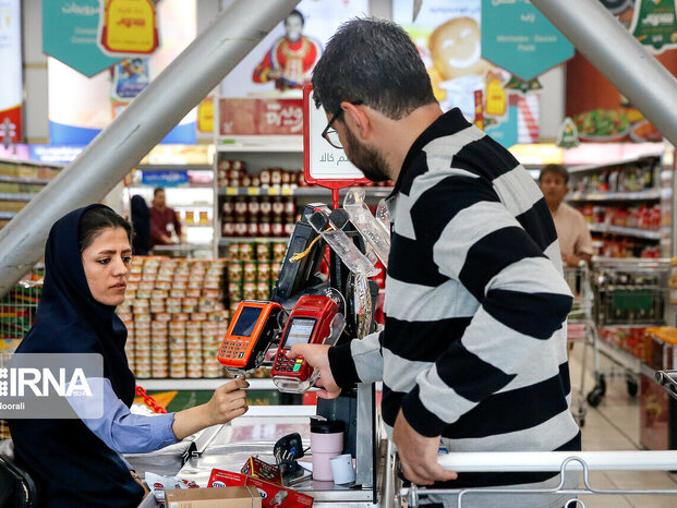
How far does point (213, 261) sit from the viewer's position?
16.6 ft

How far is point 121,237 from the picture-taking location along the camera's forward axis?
2.25 m

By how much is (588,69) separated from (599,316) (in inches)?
314

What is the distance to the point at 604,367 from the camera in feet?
25.2

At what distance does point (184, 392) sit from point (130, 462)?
2.24 metres

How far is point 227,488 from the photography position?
5.33 feet

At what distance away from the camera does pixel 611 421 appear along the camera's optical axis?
5.85 metres

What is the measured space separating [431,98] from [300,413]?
4.93ft

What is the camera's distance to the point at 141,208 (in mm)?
9275

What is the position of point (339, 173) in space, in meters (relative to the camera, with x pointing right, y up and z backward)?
(0.00, 0.26, -2.57)

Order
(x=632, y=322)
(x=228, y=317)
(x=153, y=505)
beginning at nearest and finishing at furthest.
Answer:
(x=153, y=505) → (x=228, y=317) → (x=632, y=322)

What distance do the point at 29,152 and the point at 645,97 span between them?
1337cm

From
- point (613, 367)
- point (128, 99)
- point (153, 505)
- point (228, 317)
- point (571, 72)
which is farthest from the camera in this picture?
point (571, 72)

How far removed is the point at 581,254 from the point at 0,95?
11.5m

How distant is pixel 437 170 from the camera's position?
1311 millimetres

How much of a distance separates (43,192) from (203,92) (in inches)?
24.3

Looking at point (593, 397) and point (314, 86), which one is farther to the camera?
point (593, 397)

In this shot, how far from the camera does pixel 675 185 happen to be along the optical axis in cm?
690

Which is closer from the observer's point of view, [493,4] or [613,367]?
[493,4]

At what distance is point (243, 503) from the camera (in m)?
1.55

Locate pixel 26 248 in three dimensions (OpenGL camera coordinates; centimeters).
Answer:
(-99, 2, -249)

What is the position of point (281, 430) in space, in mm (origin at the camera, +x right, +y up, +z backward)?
(-177, -548, -2449)

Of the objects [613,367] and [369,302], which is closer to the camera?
[369,302]
